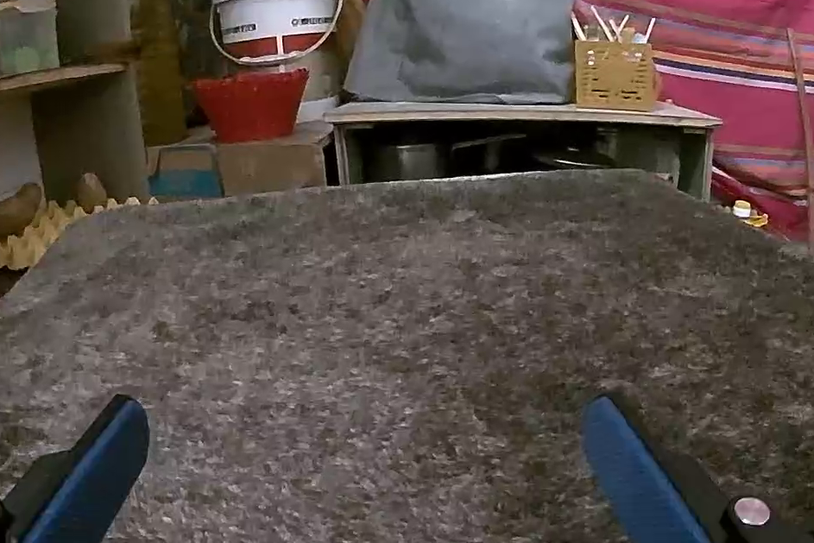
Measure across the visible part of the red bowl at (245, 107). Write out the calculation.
True size: about 18.3 cm
Edges: (205, 112), (299, 102)
Size in the image = sqrt((299 - 205)^2 + (112 - 102)^2) = 95 px
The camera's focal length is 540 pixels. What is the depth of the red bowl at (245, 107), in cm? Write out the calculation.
Distance = focal length * true size / size in the image = 540 * 18.3 / 95 = 104.0 cm
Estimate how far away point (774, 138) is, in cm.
117.4
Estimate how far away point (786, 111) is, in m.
1.140
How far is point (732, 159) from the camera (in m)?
1.227
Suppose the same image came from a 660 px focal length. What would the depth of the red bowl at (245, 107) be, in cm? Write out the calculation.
Distance = focal length * true size / size in the image = 660 * 18.3 / 95 = 127.1 cm
